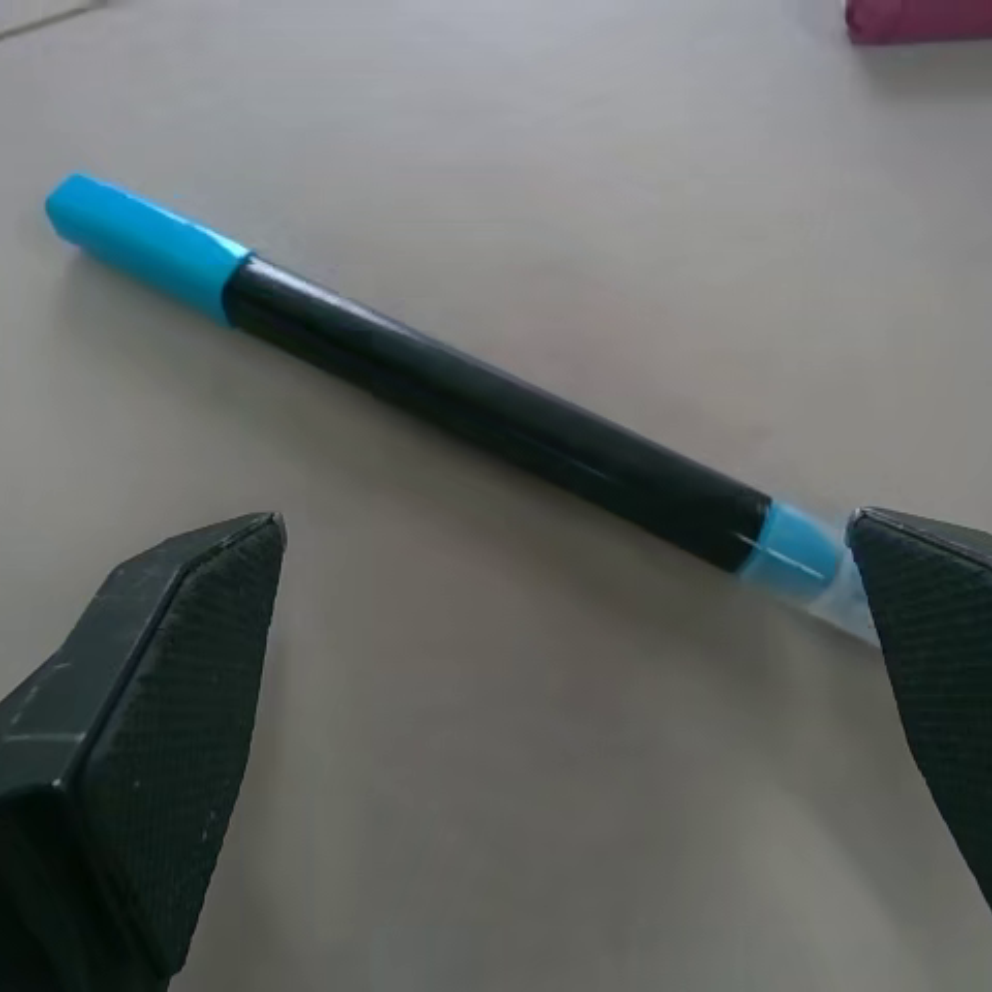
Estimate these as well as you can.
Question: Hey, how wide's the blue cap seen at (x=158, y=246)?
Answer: 0.011 meters

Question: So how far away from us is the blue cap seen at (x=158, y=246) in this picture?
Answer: 0.120 meters

